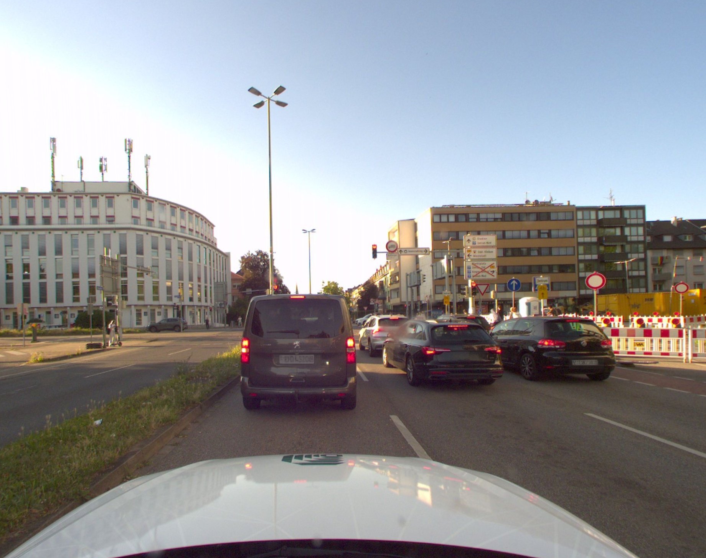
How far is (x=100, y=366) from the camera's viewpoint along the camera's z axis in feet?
37.7

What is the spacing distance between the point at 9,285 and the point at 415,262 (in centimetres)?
6562

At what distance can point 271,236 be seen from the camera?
70.0 ft

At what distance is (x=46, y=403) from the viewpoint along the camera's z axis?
6.09m

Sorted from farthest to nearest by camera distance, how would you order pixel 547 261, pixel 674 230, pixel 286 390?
1. pixel 674 230
2. pixel 547 261
3. pixel 286 390

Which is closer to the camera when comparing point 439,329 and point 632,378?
point 439,329

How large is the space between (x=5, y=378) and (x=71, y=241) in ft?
188

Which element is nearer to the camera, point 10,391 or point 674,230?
point 10,391

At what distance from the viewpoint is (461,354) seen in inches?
296

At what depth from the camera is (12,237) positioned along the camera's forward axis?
166 ft

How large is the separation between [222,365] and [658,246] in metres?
78.6

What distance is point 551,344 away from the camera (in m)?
8.56

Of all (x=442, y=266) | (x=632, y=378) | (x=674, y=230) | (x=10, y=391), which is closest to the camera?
(x=10, y=391)

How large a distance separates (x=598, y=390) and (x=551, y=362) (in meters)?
0.94

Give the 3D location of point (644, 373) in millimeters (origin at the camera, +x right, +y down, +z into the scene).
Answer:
(7085, 2370, 10019)

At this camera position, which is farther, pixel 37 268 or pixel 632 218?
pixel 632 218

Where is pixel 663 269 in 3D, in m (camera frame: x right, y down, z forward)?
(49.87, -1.00, 68.32)

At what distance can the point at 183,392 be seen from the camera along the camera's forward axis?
5.61 metres

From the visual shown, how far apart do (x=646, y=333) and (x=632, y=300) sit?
100ft

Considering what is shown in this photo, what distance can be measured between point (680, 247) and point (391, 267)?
45.9 meters

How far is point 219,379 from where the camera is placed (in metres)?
7.56

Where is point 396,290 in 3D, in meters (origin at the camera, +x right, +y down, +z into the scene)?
(7.97, 2.53, 74.81)

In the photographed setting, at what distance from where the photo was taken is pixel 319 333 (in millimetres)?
5620
